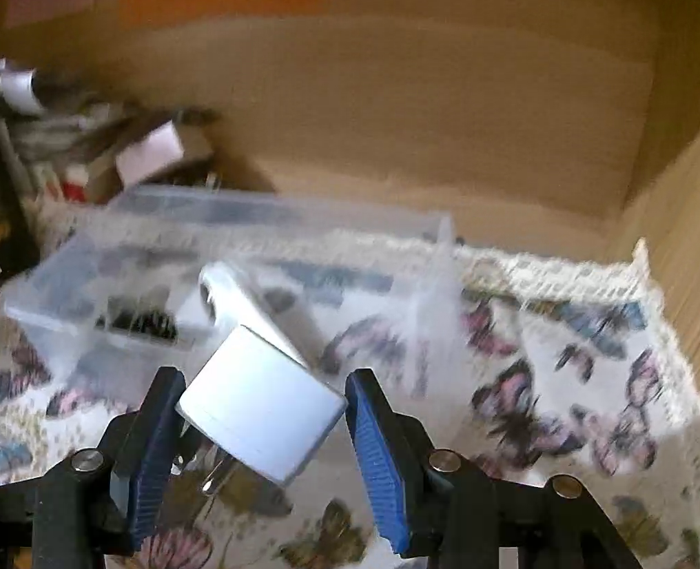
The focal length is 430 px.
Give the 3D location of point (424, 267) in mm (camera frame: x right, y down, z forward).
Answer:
(64, -14, 357)

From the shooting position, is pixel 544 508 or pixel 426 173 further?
pixel 426 173

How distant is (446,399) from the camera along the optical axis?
0.260m

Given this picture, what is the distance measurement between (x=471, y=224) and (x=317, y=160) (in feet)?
0.549

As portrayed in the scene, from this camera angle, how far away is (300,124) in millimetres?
382

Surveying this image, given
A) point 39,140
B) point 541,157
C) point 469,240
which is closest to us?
point 39,140

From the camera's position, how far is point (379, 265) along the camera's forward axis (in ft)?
1.178

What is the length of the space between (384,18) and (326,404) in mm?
332

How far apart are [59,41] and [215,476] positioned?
46.7cm

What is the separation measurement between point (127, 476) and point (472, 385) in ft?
0.783

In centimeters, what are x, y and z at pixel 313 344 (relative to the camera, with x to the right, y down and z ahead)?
(-2.5, 4.1, 28.9)

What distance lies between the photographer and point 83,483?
6.1 centimetres

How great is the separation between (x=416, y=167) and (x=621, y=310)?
232 millimetres

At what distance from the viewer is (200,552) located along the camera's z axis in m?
0.171

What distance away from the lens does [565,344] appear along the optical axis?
0.300 m

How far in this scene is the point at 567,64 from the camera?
0.306m

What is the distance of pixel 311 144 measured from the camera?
394mm

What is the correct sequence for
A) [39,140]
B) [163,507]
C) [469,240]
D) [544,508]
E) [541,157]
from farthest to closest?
[469,240] → [541,157] → [39,140] → [163,507] → [544,508]

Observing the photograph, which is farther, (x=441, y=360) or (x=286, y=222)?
(x=286, y=222)

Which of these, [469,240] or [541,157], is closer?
[541,157]

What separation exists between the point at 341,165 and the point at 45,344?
0.305 metres

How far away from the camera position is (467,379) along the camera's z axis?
10.76 inches

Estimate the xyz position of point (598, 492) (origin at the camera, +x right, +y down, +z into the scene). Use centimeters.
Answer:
(15.9, 12.3, 20.5)
